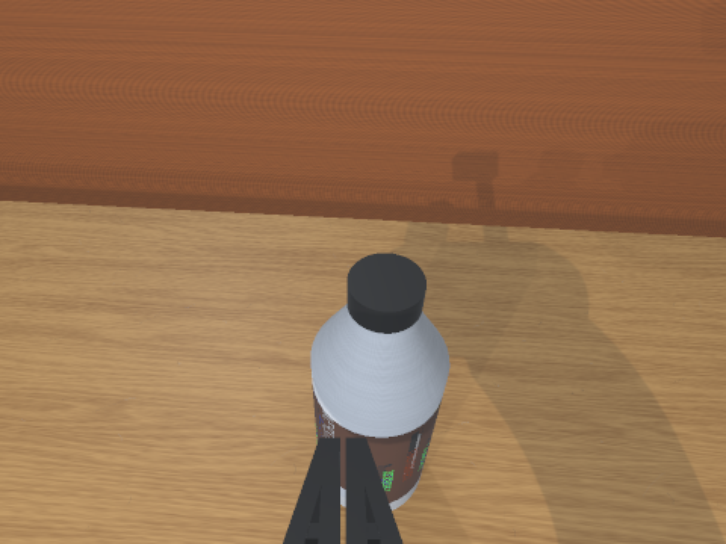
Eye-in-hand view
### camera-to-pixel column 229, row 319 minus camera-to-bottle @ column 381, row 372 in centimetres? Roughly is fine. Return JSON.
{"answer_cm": 18}

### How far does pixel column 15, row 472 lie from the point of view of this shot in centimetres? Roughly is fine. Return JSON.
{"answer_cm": 31}

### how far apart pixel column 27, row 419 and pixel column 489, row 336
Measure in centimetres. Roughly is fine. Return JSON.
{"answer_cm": 32}

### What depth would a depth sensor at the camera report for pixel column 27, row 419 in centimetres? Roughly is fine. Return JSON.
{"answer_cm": 33}

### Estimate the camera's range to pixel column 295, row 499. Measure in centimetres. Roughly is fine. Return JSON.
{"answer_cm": 30}

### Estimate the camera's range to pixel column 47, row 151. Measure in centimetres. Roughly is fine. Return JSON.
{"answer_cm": 78}

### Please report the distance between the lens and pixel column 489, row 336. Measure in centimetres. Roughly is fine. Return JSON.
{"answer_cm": 39}

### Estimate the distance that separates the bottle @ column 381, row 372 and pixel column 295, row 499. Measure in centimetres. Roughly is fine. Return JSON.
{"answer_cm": 14}

